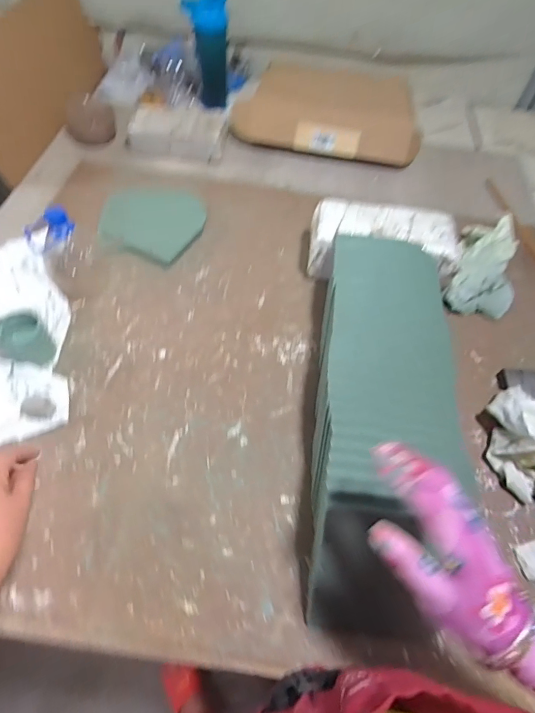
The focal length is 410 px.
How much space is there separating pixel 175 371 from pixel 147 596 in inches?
11.68

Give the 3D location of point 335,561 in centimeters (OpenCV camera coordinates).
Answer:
(7.0, 21.1, 42.0)

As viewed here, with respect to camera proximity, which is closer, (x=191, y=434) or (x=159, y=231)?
(x=191, y=434)

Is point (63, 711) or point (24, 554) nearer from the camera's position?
point (24, 554)

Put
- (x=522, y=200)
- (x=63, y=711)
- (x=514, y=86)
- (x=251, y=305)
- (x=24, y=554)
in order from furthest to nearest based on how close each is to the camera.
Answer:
1. (x=514, y=86)
2. (x=63, y=711)
3. (x=522, y=200)
4. (x=251, y=305)
5. (x=24, y=554)

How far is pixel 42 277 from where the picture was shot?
26.76 inches

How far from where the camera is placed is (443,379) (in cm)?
51.8

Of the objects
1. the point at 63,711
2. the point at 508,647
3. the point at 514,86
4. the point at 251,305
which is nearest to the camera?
the point at 508,647

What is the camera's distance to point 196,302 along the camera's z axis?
0.70 meters

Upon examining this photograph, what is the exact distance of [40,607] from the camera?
1.448 feet

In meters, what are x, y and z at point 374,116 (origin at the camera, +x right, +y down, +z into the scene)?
(0.248, -0.555, 0.943)

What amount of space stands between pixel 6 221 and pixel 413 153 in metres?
0.90

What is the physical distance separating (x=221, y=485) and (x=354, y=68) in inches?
46.23

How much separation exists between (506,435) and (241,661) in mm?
425

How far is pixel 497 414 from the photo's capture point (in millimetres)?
565

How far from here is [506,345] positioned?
0.69 m

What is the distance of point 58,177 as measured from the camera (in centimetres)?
87.5

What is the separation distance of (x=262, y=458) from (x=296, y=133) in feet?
2.53

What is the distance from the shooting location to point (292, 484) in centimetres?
53.3

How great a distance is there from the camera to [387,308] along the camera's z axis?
564 mm

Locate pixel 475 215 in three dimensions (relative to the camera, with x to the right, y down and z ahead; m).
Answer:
(0.456, -0.309, 0.893)

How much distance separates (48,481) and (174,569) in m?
0.20
